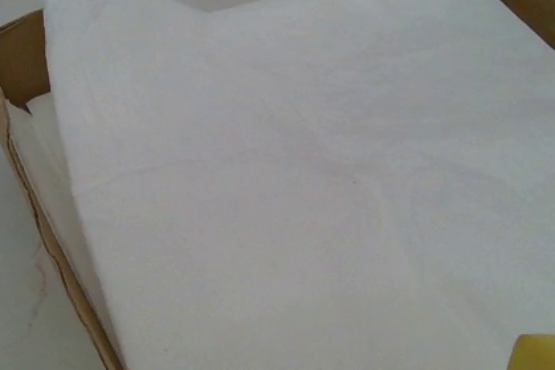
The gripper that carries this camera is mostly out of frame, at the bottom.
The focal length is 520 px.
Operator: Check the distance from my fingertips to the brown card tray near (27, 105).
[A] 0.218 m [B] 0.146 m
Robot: [B] 0.146 m
